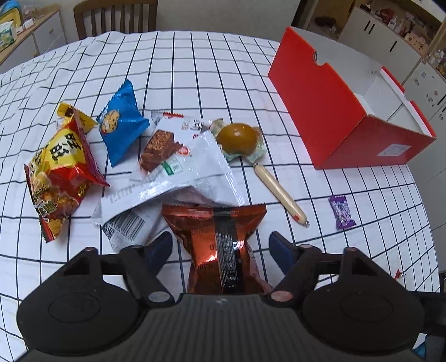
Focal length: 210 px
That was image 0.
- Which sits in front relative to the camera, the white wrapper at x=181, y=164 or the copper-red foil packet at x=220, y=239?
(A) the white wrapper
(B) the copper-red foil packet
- B
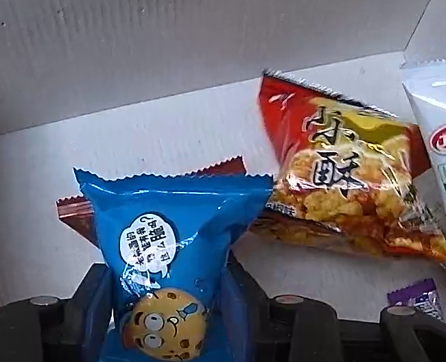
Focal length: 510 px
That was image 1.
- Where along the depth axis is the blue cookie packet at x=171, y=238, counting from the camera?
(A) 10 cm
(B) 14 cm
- B
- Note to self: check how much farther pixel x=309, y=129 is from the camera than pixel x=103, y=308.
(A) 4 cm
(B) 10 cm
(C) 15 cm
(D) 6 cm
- B
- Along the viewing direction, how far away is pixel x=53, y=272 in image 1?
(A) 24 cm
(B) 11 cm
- A
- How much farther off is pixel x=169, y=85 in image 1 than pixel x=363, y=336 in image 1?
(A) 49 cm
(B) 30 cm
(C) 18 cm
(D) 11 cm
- C
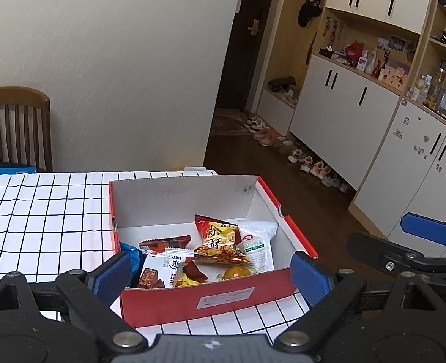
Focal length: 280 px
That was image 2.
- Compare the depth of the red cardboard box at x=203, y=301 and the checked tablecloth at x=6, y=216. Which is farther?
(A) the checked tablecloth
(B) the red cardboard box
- A
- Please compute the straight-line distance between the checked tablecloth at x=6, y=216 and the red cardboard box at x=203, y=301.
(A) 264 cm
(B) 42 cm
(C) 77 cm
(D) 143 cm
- B
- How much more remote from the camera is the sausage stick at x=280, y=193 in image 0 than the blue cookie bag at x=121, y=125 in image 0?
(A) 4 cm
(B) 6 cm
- A
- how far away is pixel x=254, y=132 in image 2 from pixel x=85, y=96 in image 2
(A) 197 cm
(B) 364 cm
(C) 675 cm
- A
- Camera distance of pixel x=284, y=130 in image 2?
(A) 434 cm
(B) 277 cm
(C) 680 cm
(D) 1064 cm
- B
